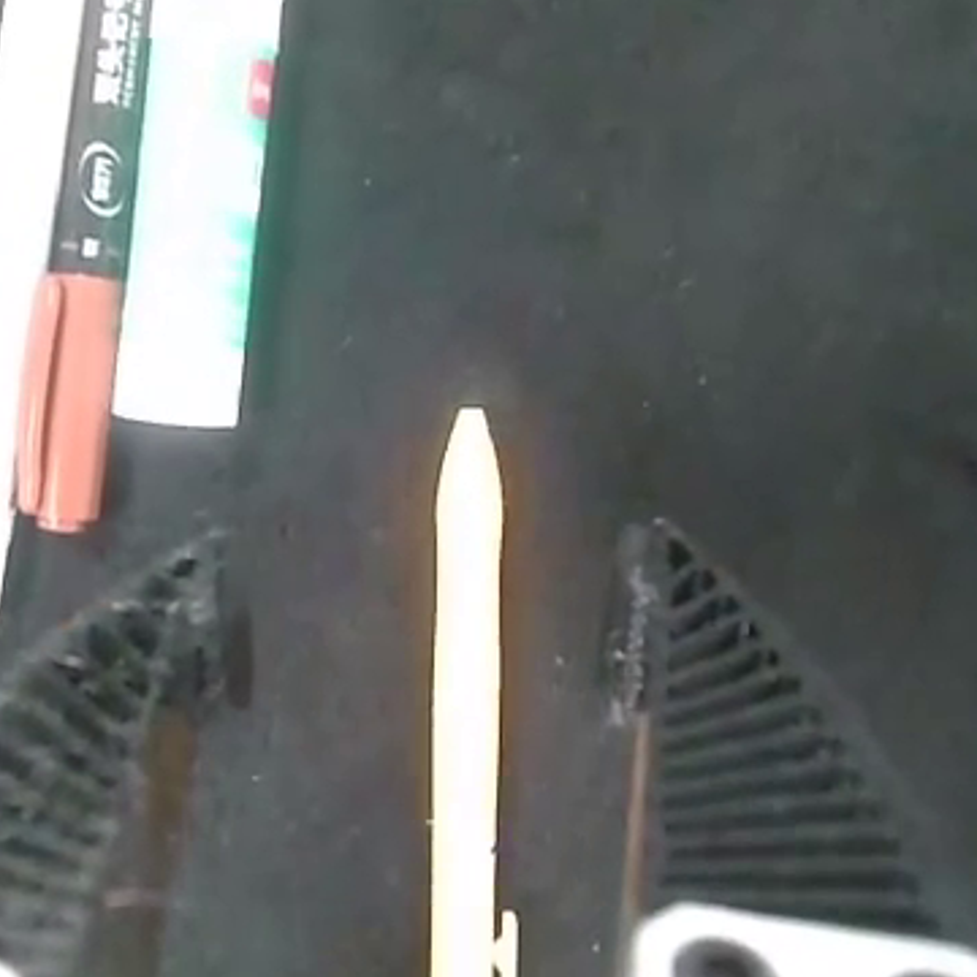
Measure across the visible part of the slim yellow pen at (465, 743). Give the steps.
True size ~ 1.2 cm
Edge pixels: (430, 743), (500, 744)
Size in the image = sqrt((500 - 430)**2 + (744 - 743)**2) = 70 px
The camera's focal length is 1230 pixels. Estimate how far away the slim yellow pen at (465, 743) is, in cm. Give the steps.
Distance = focal length * true size / size in the image = 1230 * 1.2 / 70 = 21.1 cm
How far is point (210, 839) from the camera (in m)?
0.208
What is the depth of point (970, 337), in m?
0.218
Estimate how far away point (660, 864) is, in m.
0.088
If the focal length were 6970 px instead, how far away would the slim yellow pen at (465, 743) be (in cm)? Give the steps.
Distance = focal length * true size / size in the image = 6970 * 1.2 / 70 = 119.5 cm
